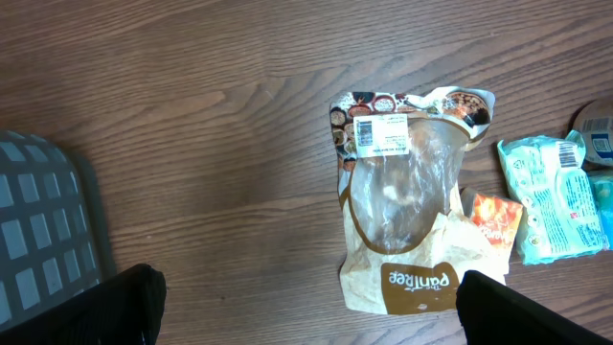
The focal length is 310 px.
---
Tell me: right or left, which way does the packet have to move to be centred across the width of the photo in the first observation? Left
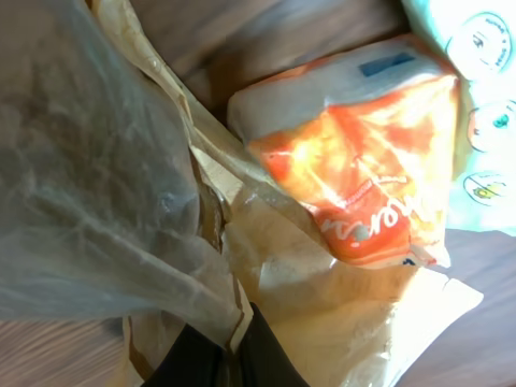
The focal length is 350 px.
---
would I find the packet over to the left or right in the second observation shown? Right
